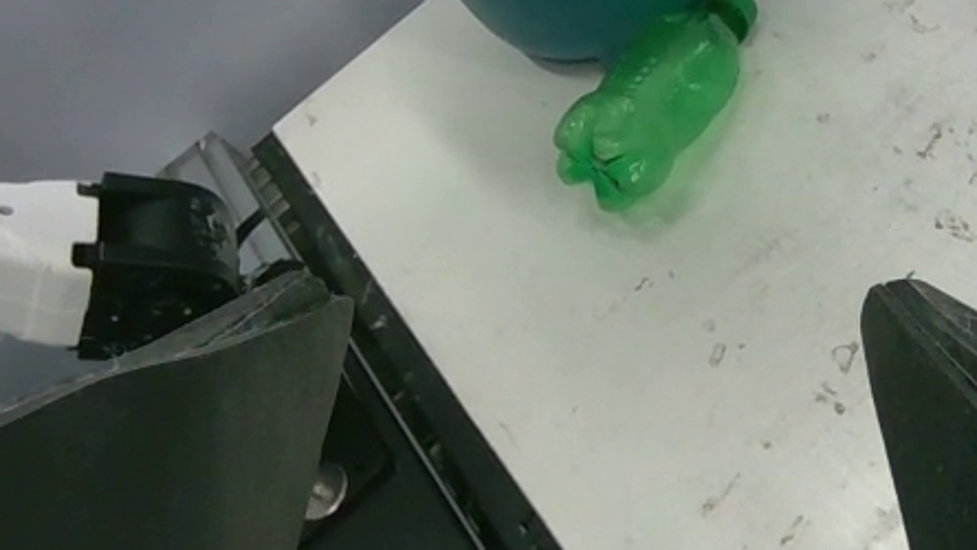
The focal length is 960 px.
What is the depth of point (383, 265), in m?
0.579
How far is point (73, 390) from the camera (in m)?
0.093
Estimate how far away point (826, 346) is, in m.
0.423
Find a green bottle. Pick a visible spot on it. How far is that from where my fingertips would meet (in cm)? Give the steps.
Where the fingertips would meet: at (600, 294), depth ≈ 14.9 cm
Green bottle: at (650, 111), depth ≈ 48.7 cm
Ahead = object depth − fingertip depth = 48.7 − 14.9 = 33.8 cm
Right of the fingertips ≈ 1.8 cm
Down from the fingertips ≈ -5.2 cm
Total distance = √(ahead² + right² + down²) = √(33.8² + 1.8² + (-5.2)²) = 34.2 cm
